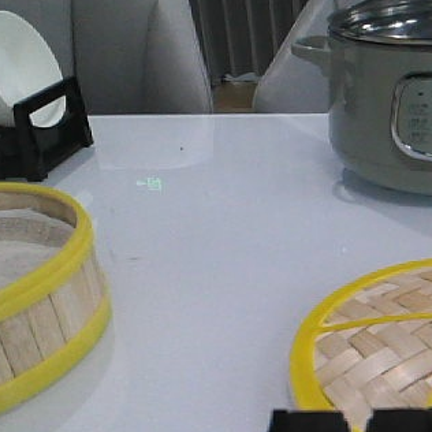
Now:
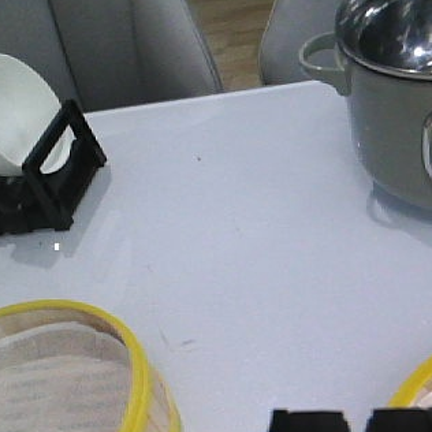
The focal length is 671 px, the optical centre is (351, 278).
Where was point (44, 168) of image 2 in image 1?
[33, 118]
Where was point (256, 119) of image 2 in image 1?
[242, 132]
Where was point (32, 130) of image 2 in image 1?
[30, 92]
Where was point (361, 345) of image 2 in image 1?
[307, 272]
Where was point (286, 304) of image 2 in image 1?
[240, 242]
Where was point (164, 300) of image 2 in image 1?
[121, 232]
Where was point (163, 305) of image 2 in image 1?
[119, 235]
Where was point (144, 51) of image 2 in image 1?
[150, 78]
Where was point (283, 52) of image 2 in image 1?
[277, 92]
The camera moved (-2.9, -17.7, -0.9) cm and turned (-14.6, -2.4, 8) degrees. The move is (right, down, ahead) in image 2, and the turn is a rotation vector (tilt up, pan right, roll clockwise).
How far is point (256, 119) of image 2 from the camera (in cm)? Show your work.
Match in image 1: (242, 132)
Lens distortion: small
With the camera's turn undone = (242, 132) rotated by (14.6, 2.4, -8) degrees = (229, -43)
Parallax in y = -43 - 119 = -162 px
Pixels from centre = -43 - 278 = -321 px
Depth = (focal length * move down - pixels from centre * move ahead) / parallax = (671 * (-17.7) - (-321) * (-0.9)) / (-162) = (-11876.7 - 288.9) / (-162) = -12165.6 / (-162) = 75.1 cm
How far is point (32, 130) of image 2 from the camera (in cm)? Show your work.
Match in image 1: (30, 92)
Lens distortion: small
With the camera's turn undone = (30, 92) rotated by (14.6, 2.4, -8) degrees = (-3, -53)
Parallax in y = -53 - 130 = -183 px
Pixels from centre = -53 - 278 = -331 px
Depth = (focal length * move down - pixels from centre * move ahead) / parallax = (671 * (-17.7) - (-331) * (-0.9)) / (-183) = (-11876.7 - 297.9) / (-183) = -12174.6 / (-183) = 66.5 cm
